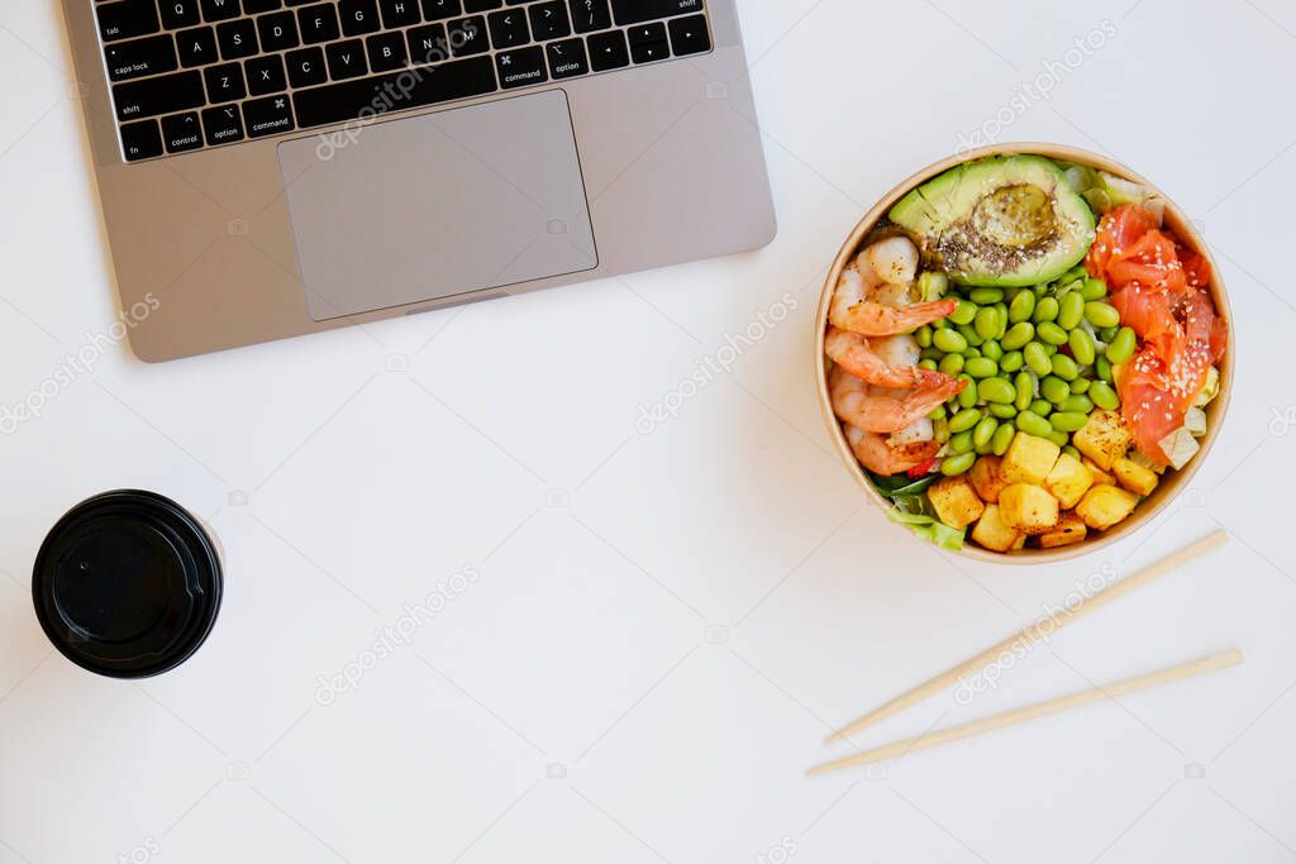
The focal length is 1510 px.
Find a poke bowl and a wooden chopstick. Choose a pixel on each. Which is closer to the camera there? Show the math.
Poke bowl: pixel (1025, 354), depth ~ 64.7 cm
Wooden chopstick: pixel (1038, 711), depth ~ 72.1 cm
Depths: 64.7 < 72.1
Answer: poke bowl
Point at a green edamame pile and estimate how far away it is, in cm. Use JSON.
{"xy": [1024, 364], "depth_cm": 65.2}
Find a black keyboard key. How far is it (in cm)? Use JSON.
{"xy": [415, 94], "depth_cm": 68.0}
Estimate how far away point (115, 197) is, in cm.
69.0
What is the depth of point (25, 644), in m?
0.726
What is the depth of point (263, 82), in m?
0.678
